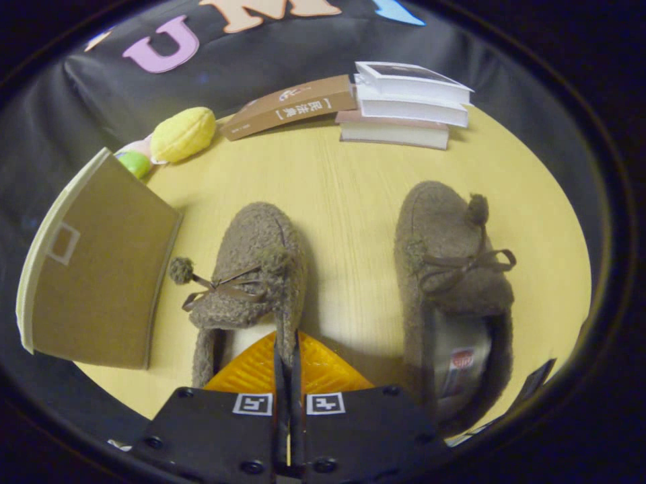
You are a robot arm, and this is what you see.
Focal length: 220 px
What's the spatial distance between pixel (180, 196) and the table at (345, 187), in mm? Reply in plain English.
Measured point to point, pixel (180, 196) and the table at (345, 187) are 294 millimetres apart.
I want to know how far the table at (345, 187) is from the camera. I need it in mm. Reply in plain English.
The table at (345, 187) sits 260 millimetres from the camera.
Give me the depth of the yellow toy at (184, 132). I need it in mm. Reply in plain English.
Relative to the camera, the yellow toy at (184, 132) sits at a depth of 328 millimetres.
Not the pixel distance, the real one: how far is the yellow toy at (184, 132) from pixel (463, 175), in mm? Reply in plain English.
Measured in 3D, the distance from the yellow toy at (184, 132) to pixel (463, 175) is 489 millimetres.
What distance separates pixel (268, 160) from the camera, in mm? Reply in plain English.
The estimated depth of pixel (268, 160) from the camera is 320 millimetres.
